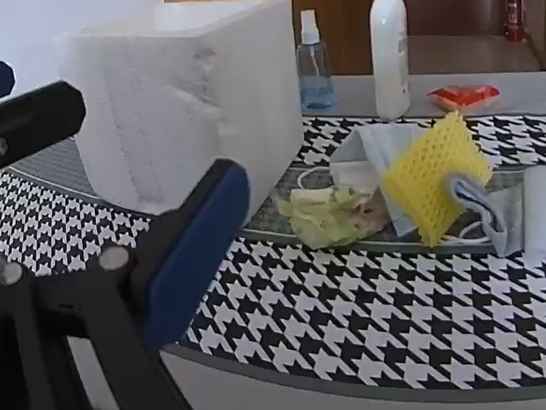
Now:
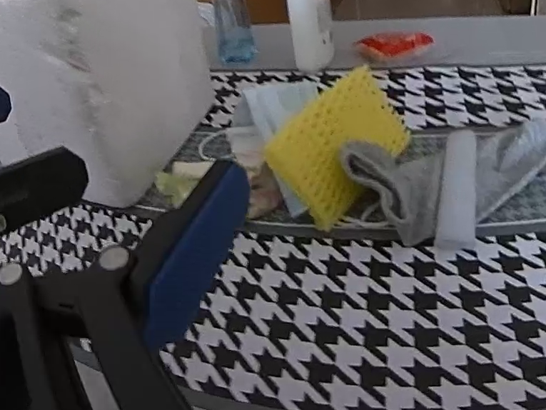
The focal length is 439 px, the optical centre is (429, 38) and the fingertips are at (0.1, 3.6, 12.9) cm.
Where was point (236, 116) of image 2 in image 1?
[337, 154]
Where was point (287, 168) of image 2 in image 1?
[405, 193]
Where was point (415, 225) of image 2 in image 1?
[507, 240]
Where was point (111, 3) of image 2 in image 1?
[238, 47]
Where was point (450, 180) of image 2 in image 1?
[531, 205]
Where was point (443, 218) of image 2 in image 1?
[529, 235]
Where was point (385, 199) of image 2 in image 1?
[486, 219]
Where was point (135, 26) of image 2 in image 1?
[253, 69]
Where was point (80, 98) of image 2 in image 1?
[208, 129]
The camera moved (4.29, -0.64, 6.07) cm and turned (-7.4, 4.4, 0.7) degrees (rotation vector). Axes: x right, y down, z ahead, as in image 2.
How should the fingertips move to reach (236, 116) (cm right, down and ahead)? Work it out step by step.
In image 1: (337, 154)
Lens distortion: too large to triangulate
Estimated depth ≈ 31.8 cm
Right of the camera ≈ -15.2 cm
Down from the camera ≈ 6.2 cm
From the fingertips = (right, down, depth) − fingertips = (-15.2, 6.2, 31.8) − (0.1, 3.6, 12.9) = (-15.3, 2.6, 18.9) cm
Would closing now pinch that exact spot? no
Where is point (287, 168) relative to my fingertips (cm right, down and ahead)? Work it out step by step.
In image 1: (405, 193)
Lens distortion: too large to triangulate
Estimated depth ≈ 23.5 cm
Right of the camera ≈ -8.1 cm
Down from the camera ≈ 7.4 cm
From the fingertips = (right, down, depth) − fingertips = (-8.1, 7.4, 23.5) − (0.1, 3.6, 12.9) = (-8.2, 3.8, 10.6) cm
Would closing now pinch that exact spot? no
